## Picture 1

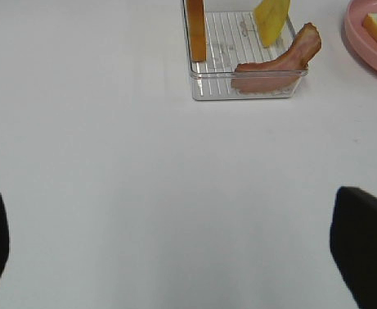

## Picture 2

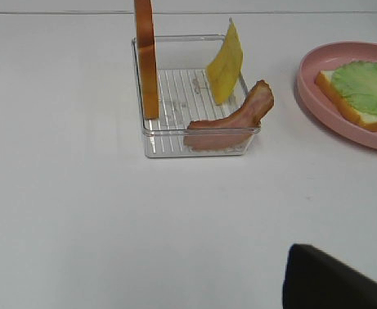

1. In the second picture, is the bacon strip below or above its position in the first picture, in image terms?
below
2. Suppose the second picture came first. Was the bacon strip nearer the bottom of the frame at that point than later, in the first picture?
yes
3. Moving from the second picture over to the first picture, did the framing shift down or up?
down
